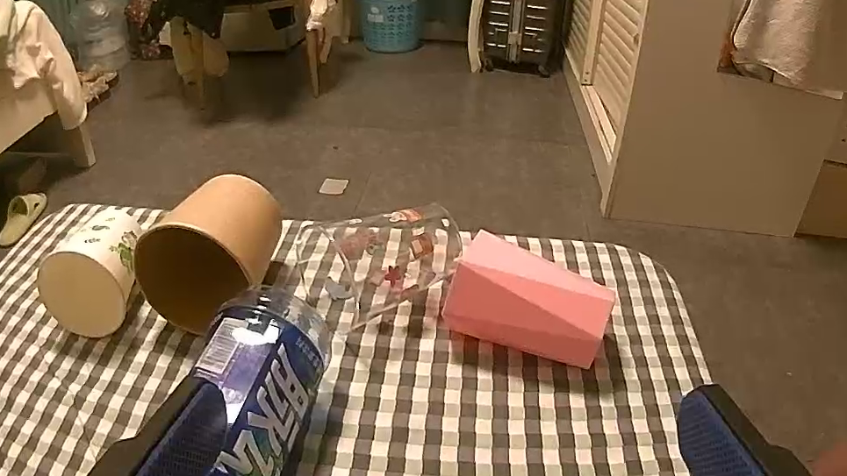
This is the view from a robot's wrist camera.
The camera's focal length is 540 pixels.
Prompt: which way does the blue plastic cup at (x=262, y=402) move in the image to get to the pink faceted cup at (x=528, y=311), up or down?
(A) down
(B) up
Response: B

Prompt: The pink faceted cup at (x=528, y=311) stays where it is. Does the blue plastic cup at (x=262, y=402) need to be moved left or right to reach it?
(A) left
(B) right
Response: B

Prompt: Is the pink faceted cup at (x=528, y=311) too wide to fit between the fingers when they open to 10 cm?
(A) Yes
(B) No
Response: B

